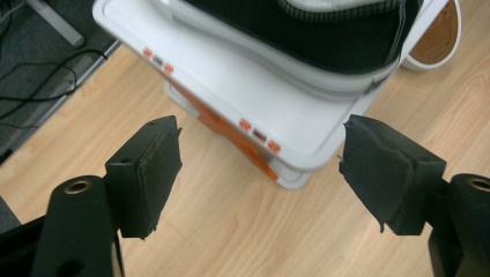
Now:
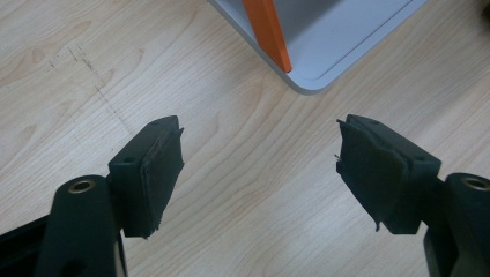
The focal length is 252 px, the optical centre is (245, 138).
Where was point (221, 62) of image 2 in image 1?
[231, 177]
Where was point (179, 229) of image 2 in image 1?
out of view
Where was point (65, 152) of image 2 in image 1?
[144, 258]
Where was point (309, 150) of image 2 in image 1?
[301, 230]
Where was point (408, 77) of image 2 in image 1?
hidden
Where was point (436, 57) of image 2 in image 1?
hidden
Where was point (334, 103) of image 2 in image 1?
[313, 192]
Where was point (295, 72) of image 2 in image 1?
[281, 178]
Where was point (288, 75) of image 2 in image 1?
[277, 181]
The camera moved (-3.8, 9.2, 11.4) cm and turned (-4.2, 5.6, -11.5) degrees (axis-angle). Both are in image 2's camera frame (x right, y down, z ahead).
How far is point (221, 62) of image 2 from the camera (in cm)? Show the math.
In image 1: (231, 177)
Lens distortion: small
Corrected for the turn = (231, 177) rotated by (4.2, -5.6, 11.5) degrees = (201, 153)
Shift in y = 153 - 62 = 91 px
Pixels from centre = 153 - 138 = 15 px
Depth = (focal length × move down - pixels from centre × move ahead) / shift = (252 × 9.2 - 15 × 11.4) / 91 = (2318.4 - 171) / 91 = 2147.4 / 91 = 23.6 cm
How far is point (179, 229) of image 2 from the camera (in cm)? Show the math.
In image 1: out of view, so can't triangulate
Depth by eye ≈ 20.6 cm
